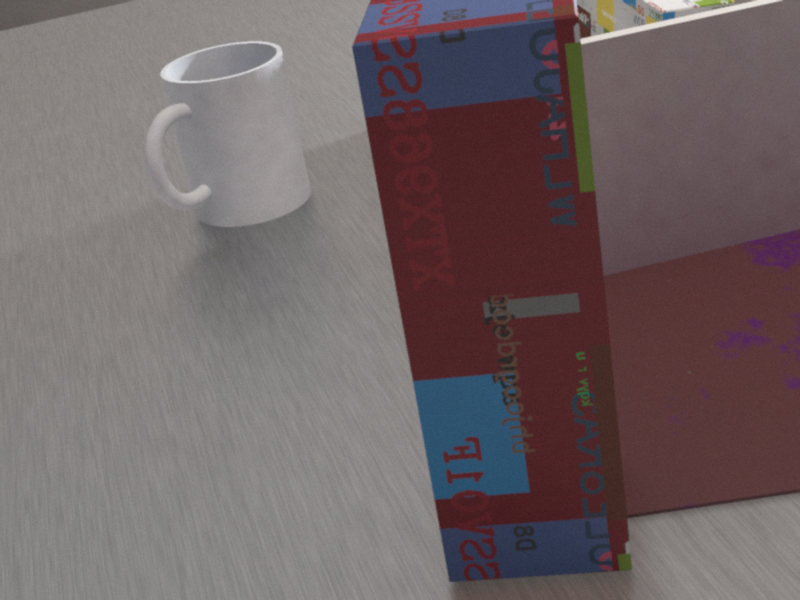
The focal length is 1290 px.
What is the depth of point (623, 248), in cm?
64.1
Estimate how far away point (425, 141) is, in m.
0.380
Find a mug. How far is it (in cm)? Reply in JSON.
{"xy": [231, 135], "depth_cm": 75.2}
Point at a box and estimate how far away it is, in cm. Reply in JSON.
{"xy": [499, 278], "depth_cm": 39.9}
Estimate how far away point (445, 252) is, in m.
0.396
